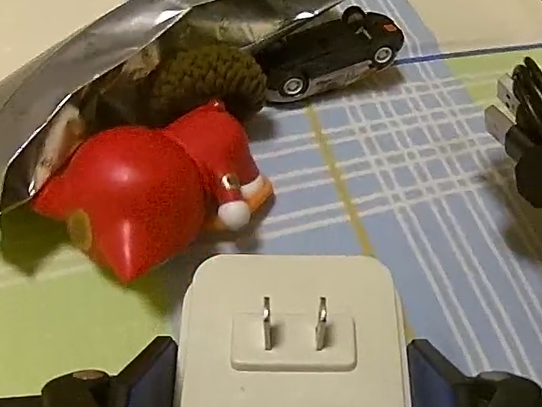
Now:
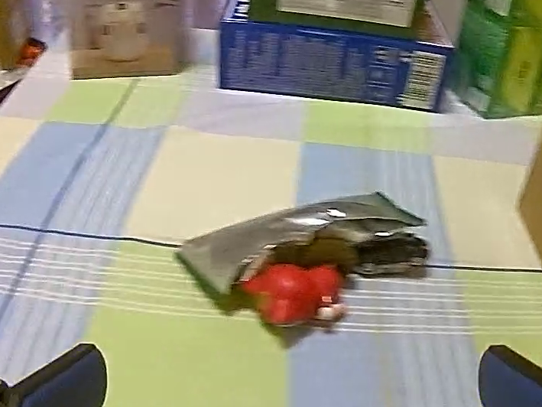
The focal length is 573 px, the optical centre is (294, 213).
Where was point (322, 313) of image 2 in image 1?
[226, 215]
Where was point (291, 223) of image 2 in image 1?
[109, 36]
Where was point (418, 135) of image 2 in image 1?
out of view
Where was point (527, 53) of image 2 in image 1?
out of view
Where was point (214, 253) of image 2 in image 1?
out of view
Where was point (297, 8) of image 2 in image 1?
out of view
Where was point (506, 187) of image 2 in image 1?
out of view
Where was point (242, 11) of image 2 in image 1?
out of view
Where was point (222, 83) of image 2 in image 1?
out of view
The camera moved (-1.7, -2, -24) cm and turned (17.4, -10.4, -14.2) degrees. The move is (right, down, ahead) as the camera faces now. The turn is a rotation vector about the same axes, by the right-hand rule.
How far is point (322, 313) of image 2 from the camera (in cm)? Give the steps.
In image 1: (226, 215)
Lens distortion: small
Without the rotation = (226, 215) rotated by (-17.4, 10.4, 14.2) degrees = (309, 388)
Parallax in y = 388 - 313 = 75 px
Pixels from centre = 388 - 213 = 175 px
Depth = (focal length * move down - pixels from centre * move ahead) / parallax = (573 * (-2) - 175 * (-24)) / 75 = (-1146 - (-4200)) / 75 = 3054 / 75 = 40.7 cm
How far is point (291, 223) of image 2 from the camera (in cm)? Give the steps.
In image 1: (109, 36)
Lens distortion: too large to triangulate
Depth ~ 44.0 cm
